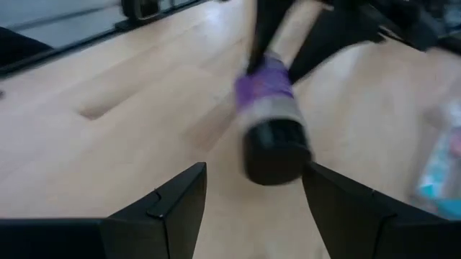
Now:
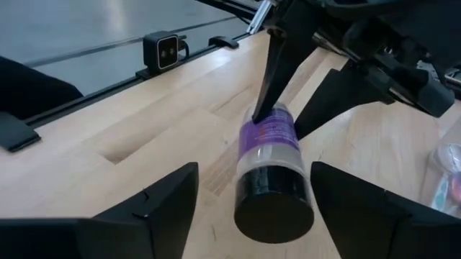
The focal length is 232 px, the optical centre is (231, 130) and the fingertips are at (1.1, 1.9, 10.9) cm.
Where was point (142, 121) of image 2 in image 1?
[121, 76]
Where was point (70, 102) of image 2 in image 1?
[36, 55]
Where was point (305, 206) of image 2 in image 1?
[303, 150]
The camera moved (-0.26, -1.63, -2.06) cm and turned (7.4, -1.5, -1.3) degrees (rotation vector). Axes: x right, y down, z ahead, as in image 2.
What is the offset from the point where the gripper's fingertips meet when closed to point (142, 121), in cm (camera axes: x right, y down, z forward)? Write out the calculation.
Same point in image 1: (121, 76)
Lens distortion: small
With the camera's turn undone = (121, 76) rotated by (-7.4, 1.5, 1.3) degrees = (132, 105)
Disparity in y = 105 - 121 = -16 px
Pixels from centre = 105 - 130 = -25 px
Depth = (focal length × move down - pixels from centre × move ahead) / disparity = (232 × (-1.63) - (-25) × (-2.06)) / (-16) = (-378.16 - 51.5) / (-16) = -429.66 / (-16) = 26.9 cm
Right of the camera = (x - centre x) × depth / focal length = (142 - 231) × 26.9 / 232 = -10.3 cm
Down from the camera = (y - centre y) × depth / focal length = (121 - 130) × 26.9 / 232 = -1.0 cm
From the fingertips = (right, down, depth) - fingertips = (-10.3, -1.0, 26.9) - (1.1, 1.9, 10.9) = (-11.4, -2.9, 16.0) cm
Between the fingers? no
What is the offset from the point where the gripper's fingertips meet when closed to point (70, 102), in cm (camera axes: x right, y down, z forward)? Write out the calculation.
Same point in image 1: (36, 55)
Lens distortion: small
With the camera's turn undone = (36, 55) rotated by (-7.4, 1.5, 1.3) degrees = (54, 84)
Disparity in y = 84 - 102 = -18 px
Pixels from centre = 84 - 130 = -46 px
Depth = (focal length × move down - pixels from centre × move ahead) / disparity = (232 × (-1.63) - (-46) × (-2.06)) / (-18) = (-378.16 - 94.76) / (-18) = -472.92 / (-18) = 26.3 cm
Right of the camera ≈ -18.5 cm
Down from the camera ≈ -3.2 cm
From the fingertips = (right, down, depth) - fingertips = (-18.5, -3.2, 26.3) - (1.1, 1.9, 10.9) = (-19.6, -5.1, 15.4) cm
Between the fingers? no
